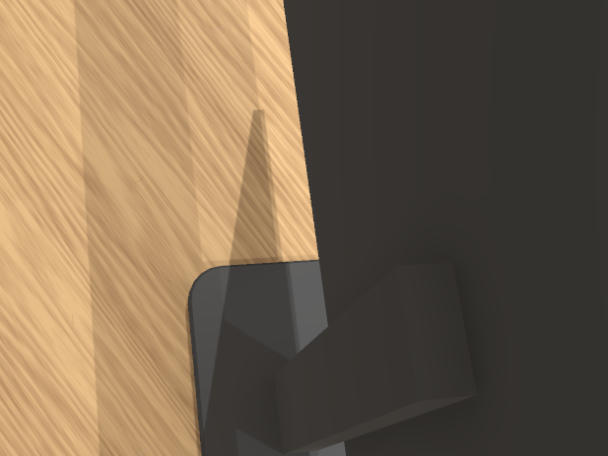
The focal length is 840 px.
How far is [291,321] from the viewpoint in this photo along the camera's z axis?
60.7cm

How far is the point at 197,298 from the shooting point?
59.8 centimetres

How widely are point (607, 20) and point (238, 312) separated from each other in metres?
0.40

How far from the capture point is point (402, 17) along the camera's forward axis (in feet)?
1.29

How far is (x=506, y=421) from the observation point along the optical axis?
1.026ft

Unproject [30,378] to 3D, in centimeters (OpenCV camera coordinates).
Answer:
(-18.4, 10.1, 56.5)

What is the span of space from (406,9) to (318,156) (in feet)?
0.56

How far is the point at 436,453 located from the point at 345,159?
18.4cm

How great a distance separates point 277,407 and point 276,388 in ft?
0.04

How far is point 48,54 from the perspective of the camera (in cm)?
64.5

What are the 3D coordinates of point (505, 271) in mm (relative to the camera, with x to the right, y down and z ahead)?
(74, 16, 309)

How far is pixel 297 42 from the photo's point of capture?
0.59 meters

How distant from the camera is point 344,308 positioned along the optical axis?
20.04 inches

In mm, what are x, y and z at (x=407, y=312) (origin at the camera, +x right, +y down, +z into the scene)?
(42, 34, 338)

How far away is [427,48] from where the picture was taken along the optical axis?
0.37 metres

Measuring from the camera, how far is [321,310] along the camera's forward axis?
2.018 ft
